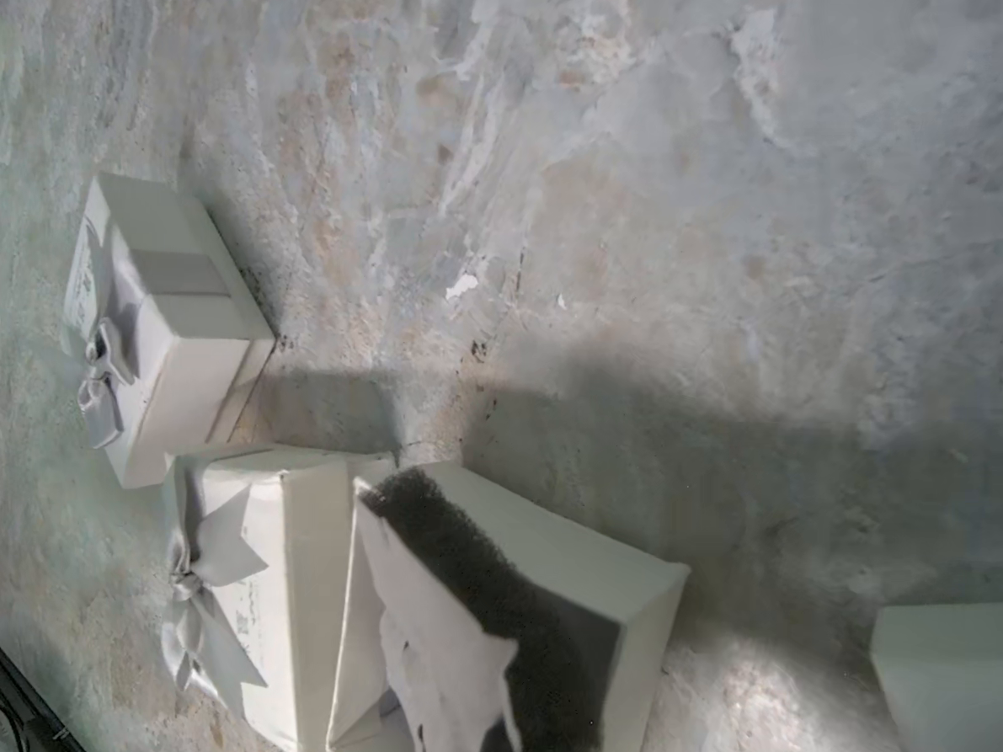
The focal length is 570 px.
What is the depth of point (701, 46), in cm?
11.2
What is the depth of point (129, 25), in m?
0.248
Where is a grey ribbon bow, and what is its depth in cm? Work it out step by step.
Pixel: (105, 360)
Opposite edges: (104, 445), (111, 260)
Size in the image = √((111 - 104)² + (445 - 260)²) = 185 px
Physical size ≈ 6.7 cm
Depth = focal length · physical size / size in the image = 570 · 6.7 / 185 = 20.6 cm
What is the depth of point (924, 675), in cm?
8.2
